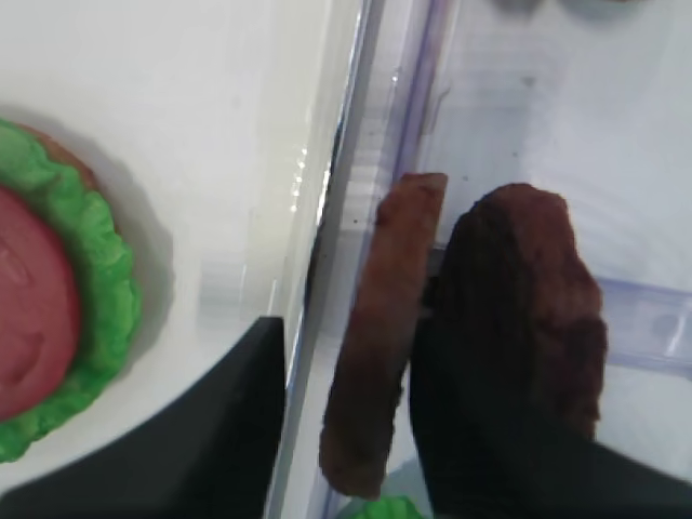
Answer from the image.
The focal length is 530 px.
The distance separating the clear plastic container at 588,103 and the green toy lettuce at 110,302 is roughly eighteen centimetres.
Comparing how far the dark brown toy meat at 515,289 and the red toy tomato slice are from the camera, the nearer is the dark brown toy meat.
